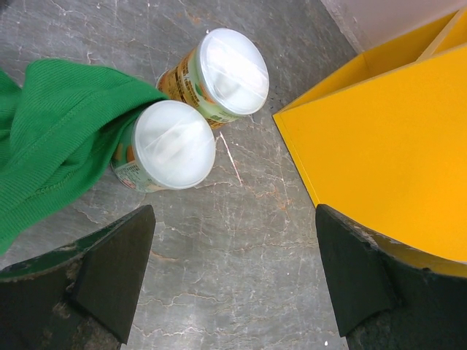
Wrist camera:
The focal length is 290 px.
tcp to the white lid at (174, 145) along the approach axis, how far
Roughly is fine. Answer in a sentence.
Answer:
The axial distance from the jaws to the white lid at (174, 145) is 3in.
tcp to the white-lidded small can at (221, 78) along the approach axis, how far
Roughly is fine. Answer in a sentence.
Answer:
The axial distance from the jaws to the white-lidded small can at (221, 78) is 5in.
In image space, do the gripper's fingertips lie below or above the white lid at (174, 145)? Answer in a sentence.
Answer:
The gripper's fingertips appear below the white lid at (174, 145) in the picture.
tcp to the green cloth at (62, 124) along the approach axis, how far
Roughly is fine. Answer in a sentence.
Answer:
The axial distance from the jaws to the green cloth is 3in.
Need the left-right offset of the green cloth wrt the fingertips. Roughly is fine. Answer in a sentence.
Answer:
The off-center distance of the green cloth from the gripper centerline is 5in to the left.
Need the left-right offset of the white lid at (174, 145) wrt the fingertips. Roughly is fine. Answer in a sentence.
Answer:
Measured sideways from the fingers, the position of the white lid at (174, 145) is 2in to the left.
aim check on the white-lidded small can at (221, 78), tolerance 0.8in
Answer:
yes
